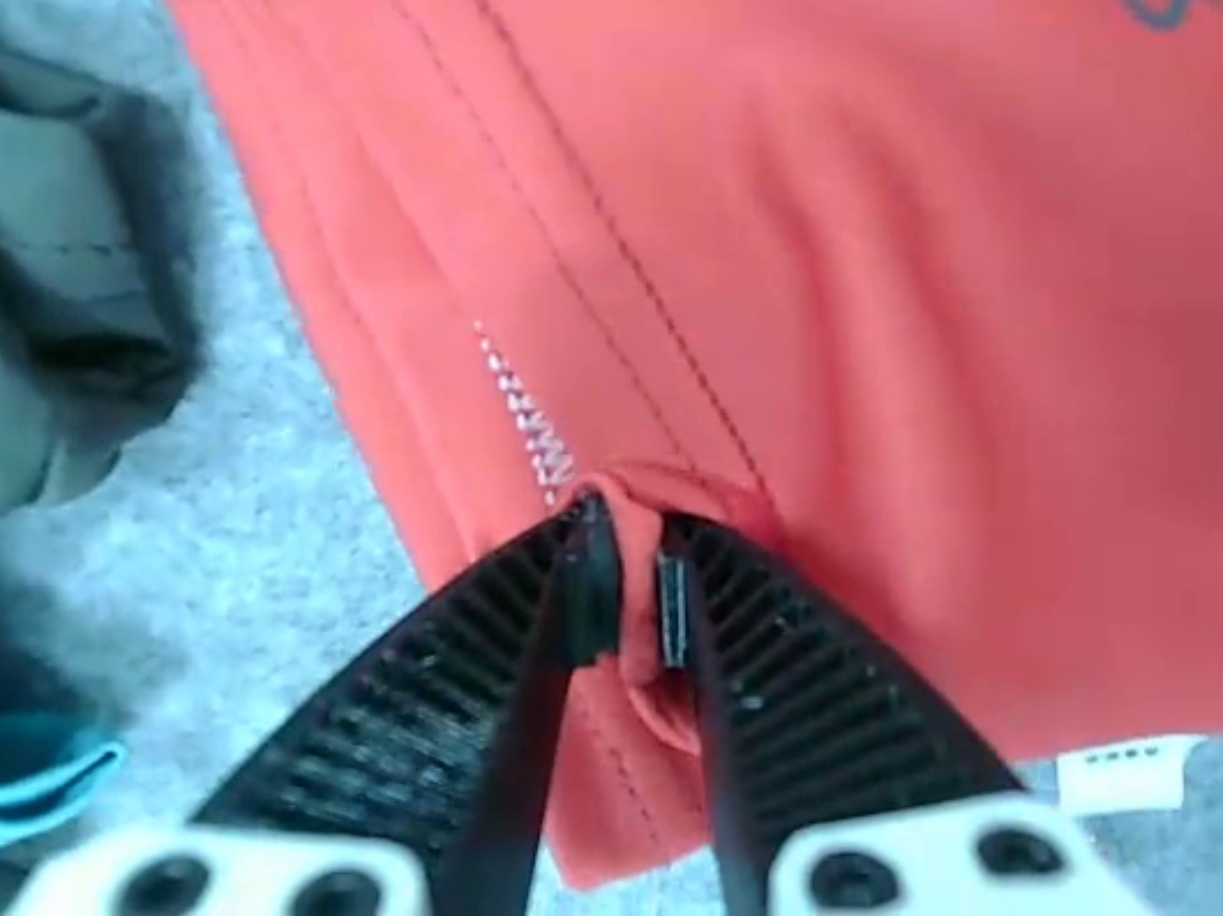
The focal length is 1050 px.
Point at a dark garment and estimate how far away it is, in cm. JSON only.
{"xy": [72, 361], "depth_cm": 10.6}
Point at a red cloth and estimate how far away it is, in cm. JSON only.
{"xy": [935, 178], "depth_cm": 11.0}
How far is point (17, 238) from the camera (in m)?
0.098
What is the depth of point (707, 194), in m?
0.110
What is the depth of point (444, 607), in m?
0.103
